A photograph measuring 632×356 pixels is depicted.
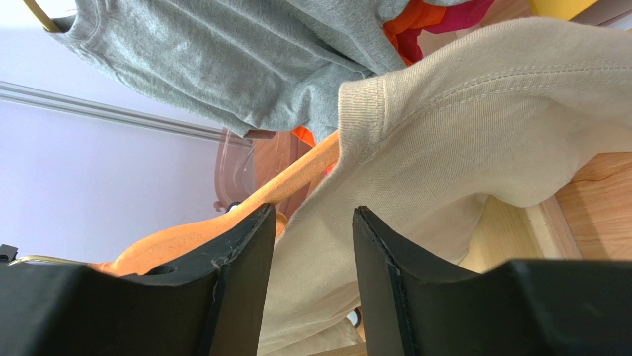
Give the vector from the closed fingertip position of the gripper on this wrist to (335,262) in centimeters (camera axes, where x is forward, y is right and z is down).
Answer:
(4.0, 1.4, 3.4)

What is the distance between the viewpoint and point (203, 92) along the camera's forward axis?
1.424ft

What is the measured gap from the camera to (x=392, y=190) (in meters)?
0.163

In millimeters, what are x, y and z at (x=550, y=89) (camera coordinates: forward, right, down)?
(135, 102, -37)

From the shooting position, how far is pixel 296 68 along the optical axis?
16.86 inches

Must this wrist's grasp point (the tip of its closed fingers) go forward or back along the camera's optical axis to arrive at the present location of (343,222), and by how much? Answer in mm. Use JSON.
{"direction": "forward", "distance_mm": 21}

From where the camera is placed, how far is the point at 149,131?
90.2 cm

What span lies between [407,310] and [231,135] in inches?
36.79

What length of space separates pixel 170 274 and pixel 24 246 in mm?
866

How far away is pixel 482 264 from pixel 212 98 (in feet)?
1.359

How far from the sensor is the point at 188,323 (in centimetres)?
5.8

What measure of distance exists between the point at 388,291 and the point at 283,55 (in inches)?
14.06

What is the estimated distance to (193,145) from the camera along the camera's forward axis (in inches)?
37.80

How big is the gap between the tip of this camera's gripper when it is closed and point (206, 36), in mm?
276

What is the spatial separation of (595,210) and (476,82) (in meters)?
0.288

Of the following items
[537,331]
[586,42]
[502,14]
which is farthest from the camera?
[502,14]

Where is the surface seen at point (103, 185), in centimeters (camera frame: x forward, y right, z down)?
(80.0, -52.9, 2.1)

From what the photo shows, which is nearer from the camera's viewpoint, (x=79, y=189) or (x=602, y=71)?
(x=602, y=71)

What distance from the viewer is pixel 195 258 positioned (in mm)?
85

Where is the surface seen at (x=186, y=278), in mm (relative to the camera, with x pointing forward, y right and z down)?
(66, -26, 21)

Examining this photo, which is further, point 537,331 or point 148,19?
point 148,19

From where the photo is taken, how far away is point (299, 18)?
0.302m

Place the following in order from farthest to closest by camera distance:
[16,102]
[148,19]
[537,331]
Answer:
[16,102]
[148,19]
[537,331]

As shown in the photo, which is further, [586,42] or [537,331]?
[586,42]

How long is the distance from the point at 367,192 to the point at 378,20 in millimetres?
162

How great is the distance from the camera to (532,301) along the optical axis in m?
0.032

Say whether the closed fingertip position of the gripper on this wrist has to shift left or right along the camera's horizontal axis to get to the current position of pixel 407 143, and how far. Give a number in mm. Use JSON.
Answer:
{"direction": "right", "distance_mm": 44}
